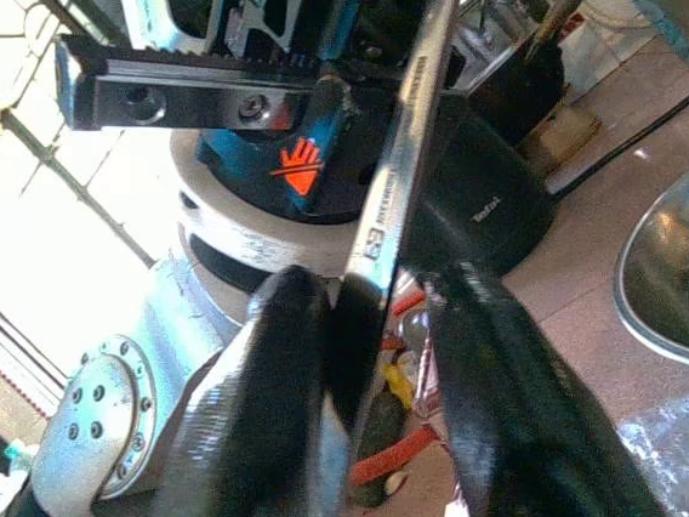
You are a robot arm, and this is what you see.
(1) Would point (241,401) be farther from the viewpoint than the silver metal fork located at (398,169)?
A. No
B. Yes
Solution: A
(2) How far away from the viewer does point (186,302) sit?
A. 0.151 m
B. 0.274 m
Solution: A
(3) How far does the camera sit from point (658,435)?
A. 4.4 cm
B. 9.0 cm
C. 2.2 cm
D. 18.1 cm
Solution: D
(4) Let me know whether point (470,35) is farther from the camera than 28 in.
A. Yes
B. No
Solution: B
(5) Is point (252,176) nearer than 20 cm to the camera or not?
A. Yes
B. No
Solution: A
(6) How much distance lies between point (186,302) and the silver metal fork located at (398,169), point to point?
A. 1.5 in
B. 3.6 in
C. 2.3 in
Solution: B
